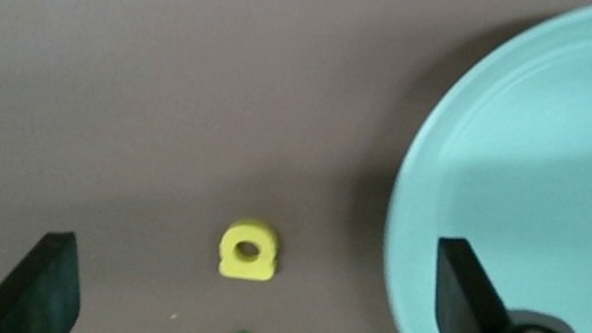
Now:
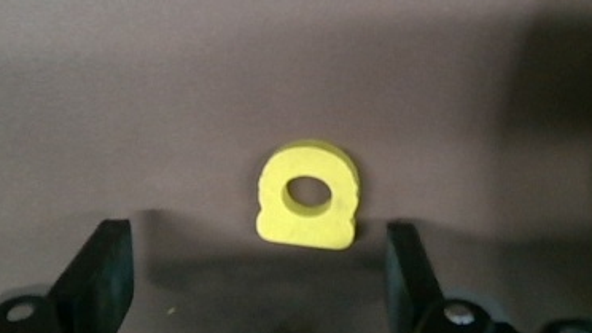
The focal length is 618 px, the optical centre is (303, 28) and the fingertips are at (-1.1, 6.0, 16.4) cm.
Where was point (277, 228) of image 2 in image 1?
[230, 269]
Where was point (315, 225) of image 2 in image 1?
[251, 267]
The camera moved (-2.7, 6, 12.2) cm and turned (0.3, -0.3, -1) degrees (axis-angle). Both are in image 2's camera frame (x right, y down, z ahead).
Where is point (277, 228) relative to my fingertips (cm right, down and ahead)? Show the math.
In image 1: (230, 269)
Lens distortion: too large to triangulate
Depth ~ 15.2 cm
Right of the camera = (x - centre x) * depth / focal length = (277 - 303) * 15.2 / 618 = -0.6 cm
Down from the camera = (y - centre y) * depth / focal length = (228 - 28) * 15.2 / 618 = 4.9 cm
Offset = (right, down, depth) - fingertips = (-0.6, 4.9, 15.2) - (-1.1, 6.0, 16.4) = (0.5, -1.1, -1.2) cm
Would the fingertips close on that exact spot? maybe
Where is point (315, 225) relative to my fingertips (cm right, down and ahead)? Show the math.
In image 1: (251, 267)
Lens distortion: small
With the camera's turn undone = (251, 267) rotated by (-0.3, 0.3, 1) degrees = (250, 270)
Disparity in x = 250 - 315 = -65 px
Pixels from centre = 250 - 303 = -53 px
Depth = (focal length * move right - pixels from centre * move ahead) / disparity = (618 * (-2.7) - (-53) * 12.2) / (-65) = (-1668.6 - (-646.6)) / (-65) = -1022 / (-65) = 15.7 cm
Right of the camera = (x - centre x) * depth / focal length = (315 - 303) * 15.7 / 618 = 0.3 cm
Down from the camera = (y - centre y) * depth / focal length = (225 - 28) * 15.7 / 618 = 5.0 cm
Offset = (right, down, depth) - fingertips = (0.3, 5.0, 15.7) - (-1.1, 6.0, 16.4) = (1.4, -1.0, -0.7) cm
Would the fingertips close on that exact spot? yes
